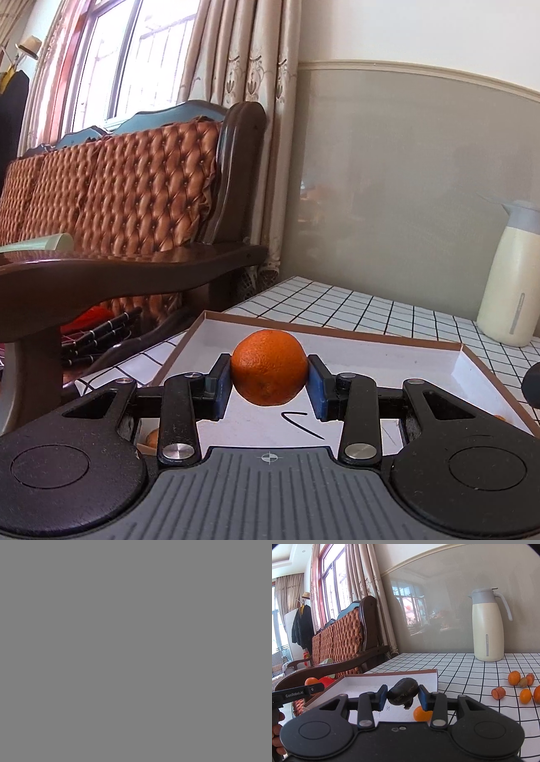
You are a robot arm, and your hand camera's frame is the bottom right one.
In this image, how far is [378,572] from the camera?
660mm

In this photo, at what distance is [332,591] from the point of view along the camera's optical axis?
1573mm

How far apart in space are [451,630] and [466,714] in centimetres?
57.2

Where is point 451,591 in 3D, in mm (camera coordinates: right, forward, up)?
(227, 502, 315)

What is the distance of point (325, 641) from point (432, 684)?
1262mm

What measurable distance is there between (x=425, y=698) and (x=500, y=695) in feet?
0.69

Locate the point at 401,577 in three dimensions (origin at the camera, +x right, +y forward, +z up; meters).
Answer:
(-0.013, 0.628, 0.477)

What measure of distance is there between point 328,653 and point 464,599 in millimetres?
1184

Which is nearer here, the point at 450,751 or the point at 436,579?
the point at 450,751

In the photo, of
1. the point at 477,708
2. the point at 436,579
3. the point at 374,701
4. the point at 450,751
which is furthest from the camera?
the point at 436,579

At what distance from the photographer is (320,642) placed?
1.30m

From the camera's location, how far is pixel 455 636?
56.5cm

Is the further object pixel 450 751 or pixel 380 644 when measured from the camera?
pixel 380 644

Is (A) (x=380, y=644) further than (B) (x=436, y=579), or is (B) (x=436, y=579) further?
(A) (x=380, y=644)

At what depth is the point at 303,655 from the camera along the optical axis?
185.2cm

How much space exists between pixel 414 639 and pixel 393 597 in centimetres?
29.0

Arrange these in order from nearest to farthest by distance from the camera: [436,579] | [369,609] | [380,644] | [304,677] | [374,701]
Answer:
[374,701], [304,677], [436,579], [369,609], [380,644]

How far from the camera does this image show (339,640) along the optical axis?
2.867 ft

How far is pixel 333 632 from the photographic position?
3.186 feet

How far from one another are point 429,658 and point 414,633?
0.21 m

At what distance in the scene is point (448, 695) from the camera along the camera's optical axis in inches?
10.92

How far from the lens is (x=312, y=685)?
16.2cm

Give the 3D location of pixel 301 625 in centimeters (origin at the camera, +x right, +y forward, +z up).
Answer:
(-180.2, 162.4, 57.8)
